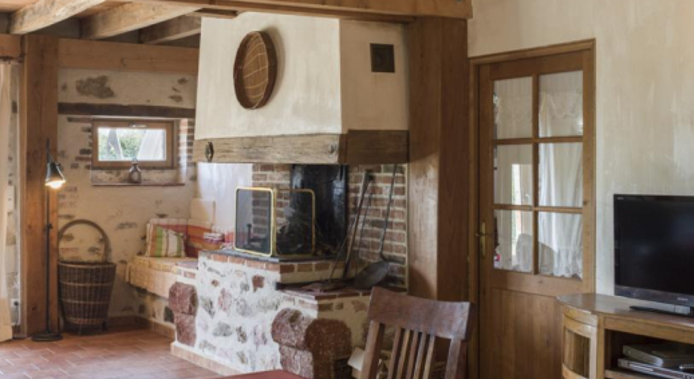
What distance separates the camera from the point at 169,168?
8.06m

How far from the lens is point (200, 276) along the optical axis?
629 cm

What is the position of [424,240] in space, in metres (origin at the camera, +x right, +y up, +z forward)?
(0.41, -0.27, 5.01)

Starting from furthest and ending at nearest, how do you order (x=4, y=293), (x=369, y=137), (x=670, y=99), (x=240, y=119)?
(x=4, y=293) > (x=240, y=119) > (x=369, y=137) > (x=670, y=99)

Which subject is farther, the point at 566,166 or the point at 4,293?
the point at 4,293

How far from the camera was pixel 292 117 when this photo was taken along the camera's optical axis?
5283 millimetres

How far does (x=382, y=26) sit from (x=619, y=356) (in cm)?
216

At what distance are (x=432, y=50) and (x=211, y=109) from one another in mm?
1900

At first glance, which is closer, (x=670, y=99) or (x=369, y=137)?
(x=670, y=99)

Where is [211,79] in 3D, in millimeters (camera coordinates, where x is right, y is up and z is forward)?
(-932, 751, 6292)

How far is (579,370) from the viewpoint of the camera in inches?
160

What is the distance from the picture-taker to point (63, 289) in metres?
7.37

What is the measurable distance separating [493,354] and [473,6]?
6.19 feet

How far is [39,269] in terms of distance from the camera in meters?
7.30

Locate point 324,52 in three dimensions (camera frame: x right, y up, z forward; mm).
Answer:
(-121, 736, 4989)

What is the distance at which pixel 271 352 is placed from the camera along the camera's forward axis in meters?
5.41

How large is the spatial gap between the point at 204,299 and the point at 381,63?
219cm

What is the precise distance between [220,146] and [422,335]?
354cm

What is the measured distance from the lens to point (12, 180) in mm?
7335

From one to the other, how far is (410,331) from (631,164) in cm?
189

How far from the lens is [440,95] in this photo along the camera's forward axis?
16.3ft

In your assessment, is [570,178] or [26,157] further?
[26,157]

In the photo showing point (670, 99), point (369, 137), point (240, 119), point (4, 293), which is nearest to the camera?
point (670, 99)
